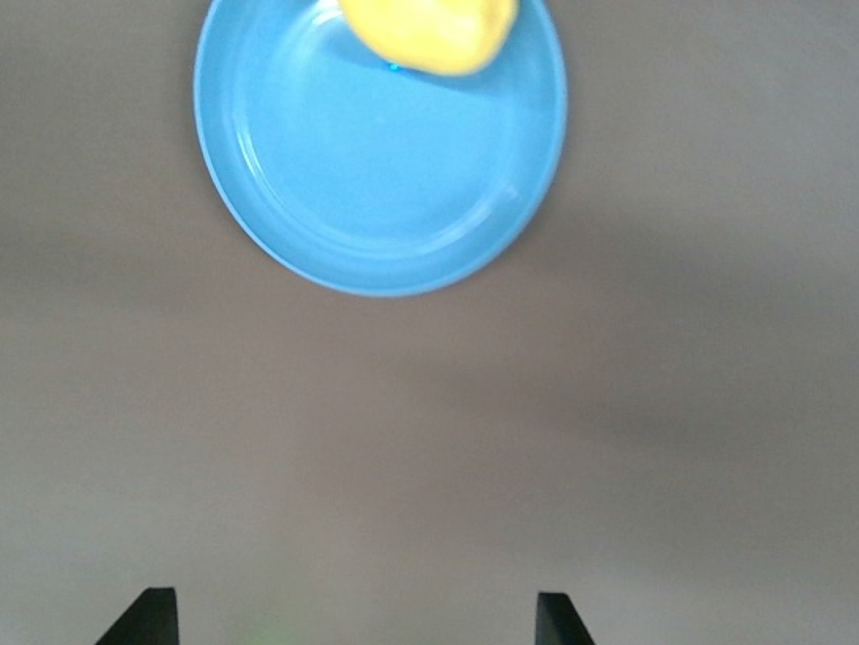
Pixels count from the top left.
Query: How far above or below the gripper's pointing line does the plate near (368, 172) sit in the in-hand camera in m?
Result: Up by 0.158 meters
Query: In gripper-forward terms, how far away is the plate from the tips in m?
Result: 0.213 meters
